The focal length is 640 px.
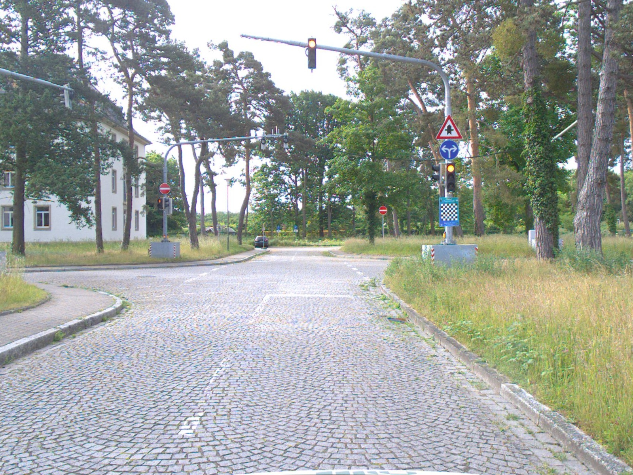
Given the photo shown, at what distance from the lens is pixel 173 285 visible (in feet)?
66.6

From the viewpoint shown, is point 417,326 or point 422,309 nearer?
point 417,326

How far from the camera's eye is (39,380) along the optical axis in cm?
720

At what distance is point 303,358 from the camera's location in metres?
7.98

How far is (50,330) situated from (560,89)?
19.7 meters

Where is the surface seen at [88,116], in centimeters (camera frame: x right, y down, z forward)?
(-1327, -668, 3742)

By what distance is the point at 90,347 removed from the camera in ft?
30.3

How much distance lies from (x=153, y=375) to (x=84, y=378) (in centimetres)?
75

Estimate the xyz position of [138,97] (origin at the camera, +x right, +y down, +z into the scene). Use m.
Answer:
(-10.13, -7.57, 36.55)

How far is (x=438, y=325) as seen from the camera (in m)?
10.5

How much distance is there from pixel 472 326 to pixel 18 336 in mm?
6696

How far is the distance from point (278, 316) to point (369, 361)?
4.37m

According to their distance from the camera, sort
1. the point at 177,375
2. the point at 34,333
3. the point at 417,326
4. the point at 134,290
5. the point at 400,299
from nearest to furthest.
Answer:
the point at 177,375 → the point at 34,333 → the point at 417,326 → the point at 400,299 → the point at 134,290

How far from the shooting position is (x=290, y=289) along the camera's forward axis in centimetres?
1793

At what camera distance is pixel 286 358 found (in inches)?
317

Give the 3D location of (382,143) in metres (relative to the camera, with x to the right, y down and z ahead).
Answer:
(5.20, -7.03, 50.14)

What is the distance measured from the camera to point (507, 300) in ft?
29.1

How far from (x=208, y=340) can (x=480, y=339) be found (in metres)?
3.84

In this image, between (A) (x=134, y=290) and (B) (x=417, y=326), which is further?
(A) (x=134, y=290)

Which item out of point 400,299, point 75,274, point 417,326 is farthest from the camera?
point 75,274

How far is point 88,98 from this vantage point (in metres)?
35.0

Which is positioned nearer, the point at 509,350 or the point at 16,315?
the point at 509,350

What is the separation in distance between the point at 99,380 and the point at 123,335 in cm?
350
